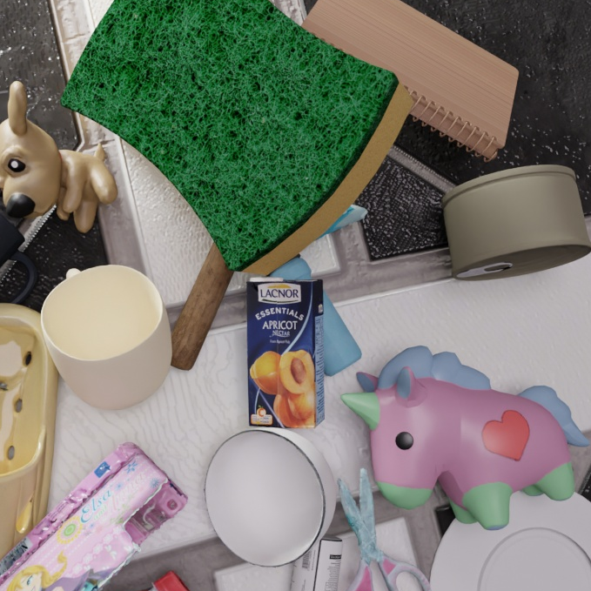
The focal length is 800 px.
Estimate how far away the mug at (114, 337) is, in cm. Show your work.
Opposite edges: (107, 265), (107, 410)
Physical size: about 12.2 cm
Size in the image = 410 - 265 = 145 px
Distance from the camera = focal length * physical size / size in the image = 800 * 12.2 / 145 = 67.3 cm
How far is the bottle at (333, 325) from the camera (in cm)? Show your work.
Opposite edges: (288, 260), (347, 368)
Physical size: about 11.3 cm
Size in the image = sqrt((347 - 288)^2 + (368 - 260)^2) = 123 px
Distance from the camera = focal length * physical size / size in the image = 800 * 11.3 / 123 = 73.5 cm
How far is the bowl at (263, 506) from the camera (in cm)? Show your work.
Opposite edges: (271, 428), (271, 567)
Physical size: about 11.9 cm
Size in the image = 567 - 428 = 139 px
Distance from the camera = focal length * physical size / size in the image = 800 * 11.9 / 139 = 68.5 cm
